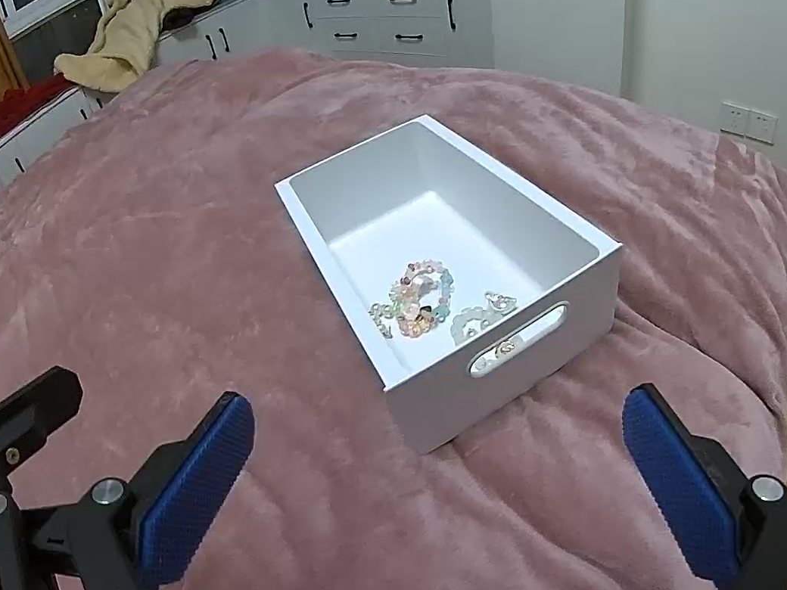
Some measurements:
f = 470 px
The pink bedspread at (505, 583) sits 22.2 centimetres from the camera.
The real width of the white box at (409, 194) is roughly 18.0 centimetres.
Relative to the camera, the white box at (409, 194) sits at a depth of 54.5 centimetres.
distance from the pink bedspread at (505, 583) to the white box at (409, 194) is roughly 42.5 centimetres
